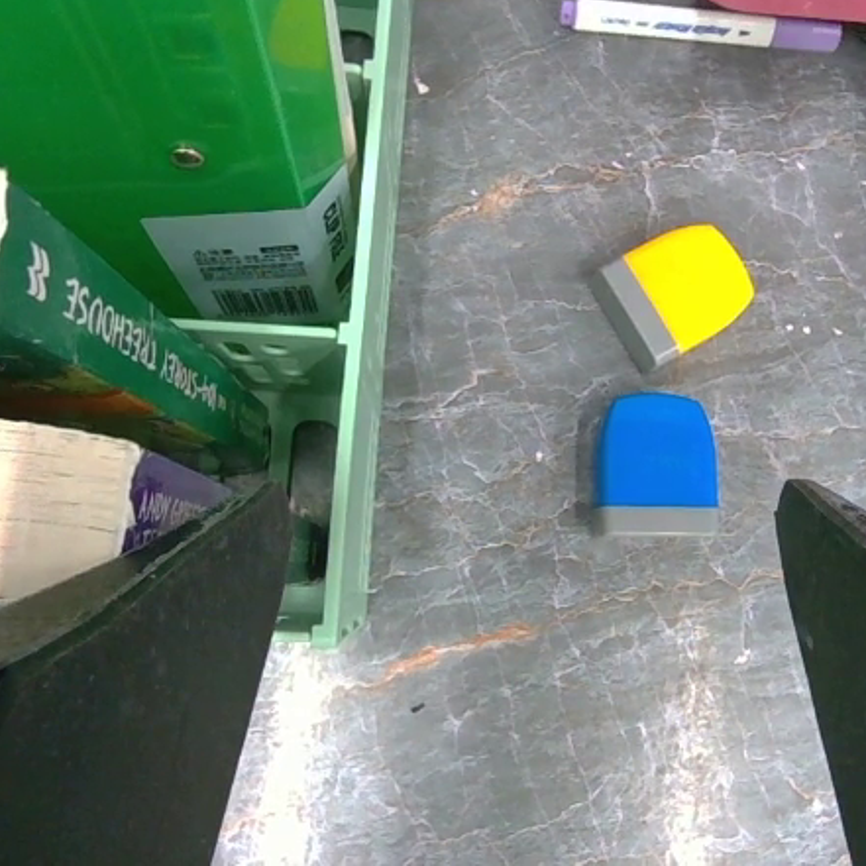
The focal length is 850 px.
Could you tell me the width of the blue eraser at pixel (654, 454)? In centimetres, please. 4 cm
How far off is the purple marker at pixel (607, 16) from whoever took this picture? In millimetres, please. 355 mm
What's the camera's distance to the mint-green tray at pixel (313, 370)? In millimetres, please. 275 mm
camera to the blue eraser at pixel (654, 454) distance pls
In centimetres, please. 30 cm
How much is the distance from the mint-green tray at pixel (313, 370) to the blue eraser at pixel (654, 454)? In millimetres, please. 122 mm
